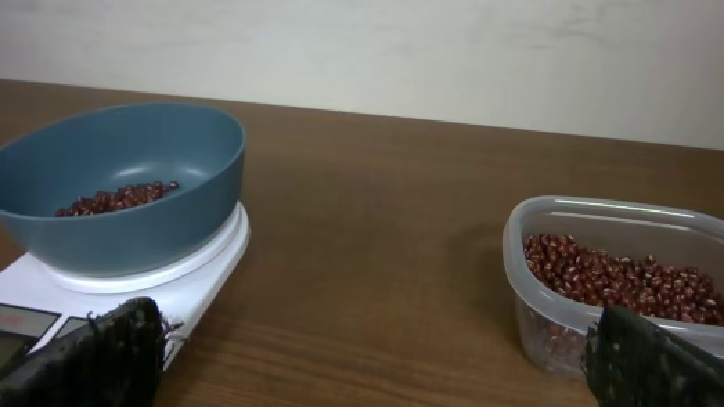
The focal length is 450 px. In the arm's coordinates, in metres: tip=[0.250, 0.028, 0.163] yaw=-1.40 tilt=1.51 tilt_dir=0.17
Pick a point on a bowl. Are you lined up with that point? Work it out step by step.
Bowl: pixel (114, 147)
Going straight down, the gripper lands: below the picture
Gap right in the picture ≈ -0.228 m
Gap up in the picture ≈ 0.272 m
Picture right, in the arm's axes = (cos(yaw), sin(yaw)) = (cos(-1.40), sin(-1.40)) = (0.170, -0.985)
Picture up, in the arm's axes = (-sin(yaw), cos(yaw)) = (0.985, 0.170)
Move = gap right × picture right + gap up × picture up = -0.228 × (0.170, -0.985) + 0.272 × (0.985, 0.170) = (0.229, 0.271) m
Goal = tip + move = (0.250, 0.028) + (0.229, 0.271) = (0.479, 0.299) m
Length of the move = √(0.229² + 0.271²) = 0.355 m
Lined up (within 0.02 m)? 0.355 ≥ 0.02, so no
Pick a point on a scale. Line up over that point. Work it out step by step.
Scale: pixel (33, 303)
Going straight down, the gripper lands: below the picture
Gap right in the picture ≈ -0.230 m
Gap up in the picture ≈ 0.147 m
Picture right, in the arm's axes = (cos(yaw), sin(yaw)) = (cos(-1.40), sin(-1.40)) = (0.170, -0.985)
Picture up, in the arm's axes = (-sin(yaw), cos(yaw)) = (0.985, 0.170)
Move = gap right × picture right + gap up × picture up = -0.230 × (0.170, -0.985) + 0.147 × (0.985, 0.170) = (0.106, 0.252) m
Goal = tip + move = (0.250, 0.028) + (0.106, 0.252) = (0.356, 0.280) m
Length of the move = √(0.106² + 0.252²) = 0.273 m
Lined up before the move (within 0.02 m)? 0.273 ≥ 0.02, so no
